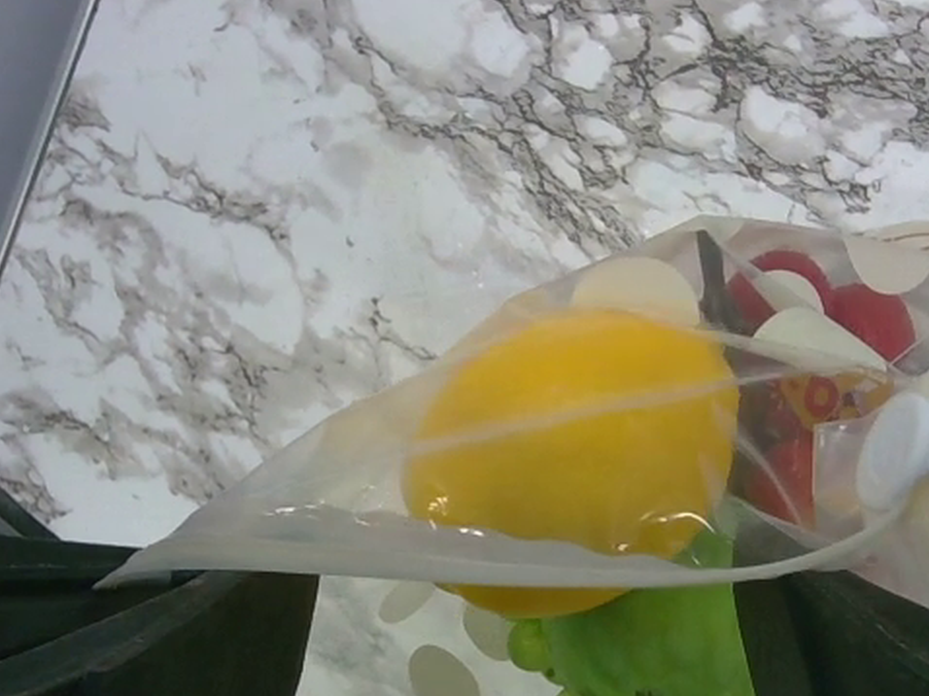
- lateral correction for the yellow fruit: 0.5 inches to the right.
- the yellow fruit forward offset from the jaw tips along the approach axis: 0.4 inches.
